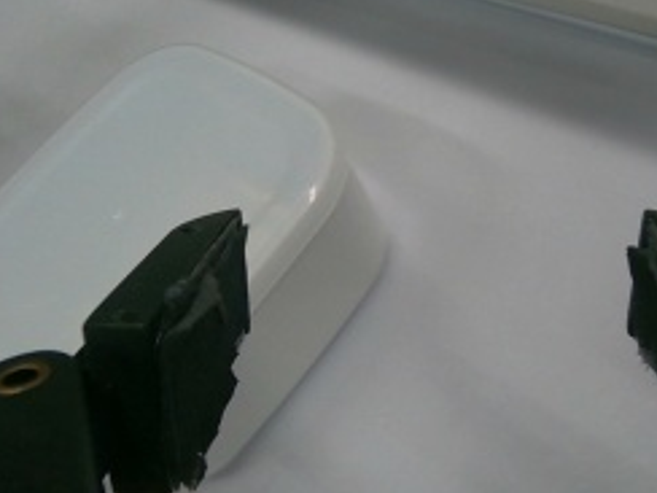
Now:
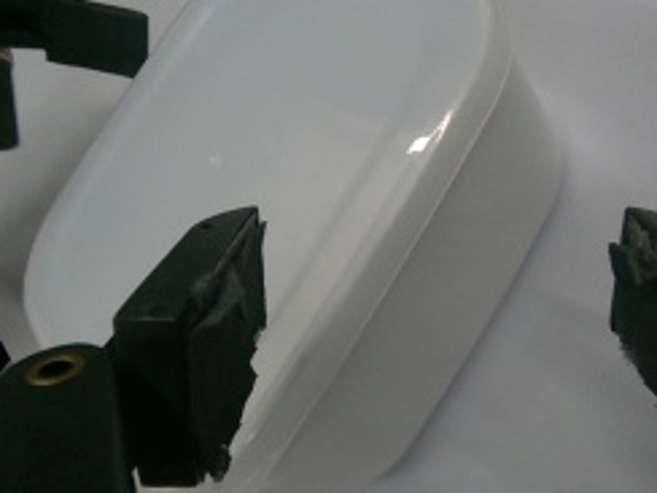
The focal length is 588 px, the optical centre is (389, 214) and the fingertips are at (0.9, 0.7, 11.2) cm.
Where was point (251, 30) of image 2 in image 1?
[157, 120]
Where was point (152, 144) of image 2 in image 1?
[62, 197]
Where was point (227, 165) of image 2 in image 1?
[129, 221]
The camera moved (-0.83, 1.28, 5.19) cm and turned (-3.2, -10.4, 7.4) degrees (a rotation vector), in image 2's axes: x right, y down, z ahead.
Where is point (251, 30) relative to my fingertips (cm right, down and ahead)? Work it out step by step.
Match in image 1: (157, 120)
Lens distortion: small
Corrected for the turn = (157, 120) rotated by (3.2, 10.4, -7.4) degrees = (260, 115)
Disparity in y = 115 − 30 = 85 px
Pixels from centre = 115 − 214 = -99 px
Depth = (focal length × move down − pixels from centre × move ahead) / disparity = (588 × 1.28 − (-99) × 5.19) / 85 = (752.64 − (-513.81)) / 85 = 1266.45 / 85 = 14.9 cm
Right of the camera = (x − centre x) × depth / focal length = (251 − 389) × 14.9 / 588 = -3.5 cm
Down from the camera = (y − centre y) × depth / focal length = (30 − 214) × 14.9 / 588 = -4.7 cm
Offset = (right, down, depth) − fingertips = (-3.5, -4.7, 14.9) − (0.9, 0.7, 11.2) = (-4.4, -5.4, 3.7) cm
Would closing now pinch that exact spot? no
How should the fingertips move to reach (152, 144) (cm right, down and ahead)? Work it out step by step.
Match in image 1: (62, 197)
Lens distortion: small
Corrected for the turn = (62, 197) rotated by (3.2, 10.4, -7.4) degrees = (188, 199)
Disparity in y = 199 − 144 = 55 px
Pixels from centre = 199 − 214 = -15 px
Depth = (focal length × move down − pixels from centre × move ahead) / disparity = (588 × 1.28 − (-15) × 5.19) / 55 = (752.64 − (-77.85)) / 55 = 830.49 / 55 = 15.1 cm
Right of the camera = (x − centre x) × depth / focal length = (152 − 389) × 15.1 / 588 = -6.1 cm
Down from the camera = (y − centre y) × depth / focal length = (144 − 214) × 15.1 / 588 = -1.8 cm
Offset = (right, down, depth) − fingertips = (-6.1, -1.8, 15.1) − (0.9, 0.7, 11.2) = (-7.0, -2.5, 3.9) cm
Would closing now pinch that exact spot? no
